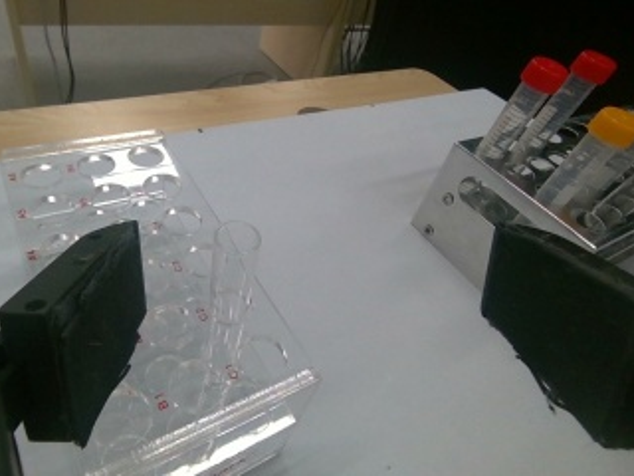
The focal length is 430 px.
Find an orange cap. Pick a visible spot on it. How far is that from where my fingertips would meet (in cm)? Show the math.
Where the fingertips would meet: pixel (307, 245), depth ≈ 11.2 cm
Orange cap: pixel (615, 125), depth ≈ 20.9 cm
Forward = object depth - fingertip depth = 20.9 - 11.2 = 9.7 cm
Right of the fingertips ≈ 16.0 cm
Down from the fingertips ≈ -5.7 cm
Total distance = √(forward² + right² + down²) = √(9.7² + 16.0² + (-5.7)²) = 19.6 cm
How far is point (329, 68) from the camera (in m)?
1.841
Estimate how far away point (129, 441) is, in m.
0.122
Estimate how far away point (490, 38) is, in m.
1.106
